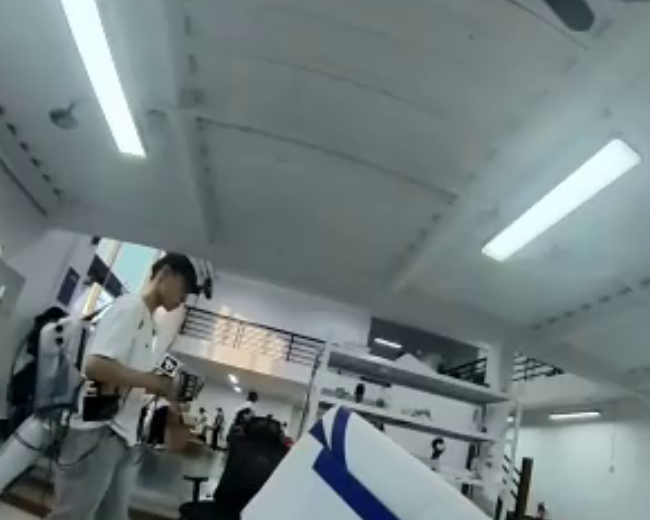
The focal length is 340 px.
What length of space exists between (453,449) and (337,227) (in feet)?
10.669

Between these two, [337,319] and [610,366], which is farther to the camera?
[337,319]

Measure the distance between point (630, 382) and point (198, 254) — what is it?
5.851 m

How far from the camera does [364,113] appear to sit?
6.754 ft

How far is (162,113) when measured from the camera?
7.466ft

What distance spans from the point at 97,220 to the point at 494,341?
4518 mm

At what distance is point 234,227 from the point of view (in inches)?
133.74

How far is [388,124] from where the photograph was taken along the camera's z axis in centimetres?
208.4

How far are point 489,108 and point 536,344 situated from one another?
289.0cm

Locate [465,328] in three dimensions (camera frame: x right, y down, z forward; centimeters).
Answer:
(155.0, 68.9, 356.4)

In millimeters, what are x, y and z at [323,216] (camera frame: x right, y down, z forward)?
(-9, -369, 2982)

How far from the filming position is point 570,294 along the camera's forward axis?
2931mm

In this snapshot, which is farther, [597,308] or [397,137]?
[597,308]

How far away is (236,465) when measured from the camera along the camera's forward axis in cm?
213.4

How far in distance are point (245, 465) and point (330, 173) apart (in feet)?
7.288

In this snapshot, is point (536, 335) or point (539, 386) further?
point (539, 386)

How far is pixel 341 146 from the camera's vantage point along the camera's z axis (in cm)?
232.1

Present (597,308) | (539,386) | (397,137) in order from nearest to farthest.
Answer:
(397,137) → (597,308) → (539,386)

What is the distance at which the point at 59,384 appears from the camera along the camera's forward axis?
986 millimetres

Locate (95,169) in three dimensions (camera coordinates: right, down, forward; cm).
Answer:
(-201.9, -93.6, 287.6)

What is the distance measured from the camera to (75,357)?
41.24 inches

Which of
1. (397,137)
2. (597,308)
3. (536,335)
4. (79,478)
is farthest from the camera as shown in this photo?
(536,335)

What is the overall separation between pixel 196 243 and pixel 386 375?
90.09 inches
